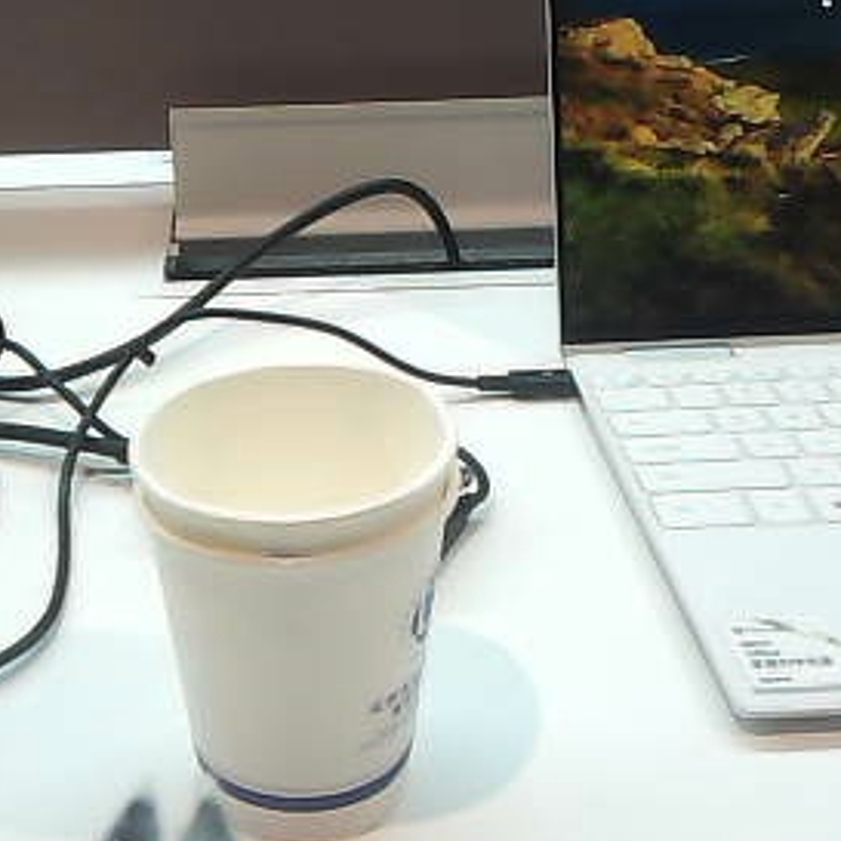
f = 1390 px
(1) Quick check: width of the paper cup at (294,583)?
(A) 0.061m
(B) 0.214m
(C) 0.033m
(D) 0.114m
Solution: A
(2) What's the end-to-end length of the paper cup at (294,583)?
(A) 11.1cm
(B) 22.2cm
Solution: A
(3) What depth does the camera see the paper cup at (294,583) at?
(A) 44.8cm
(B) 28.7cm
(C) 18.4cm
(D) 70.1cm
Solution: B
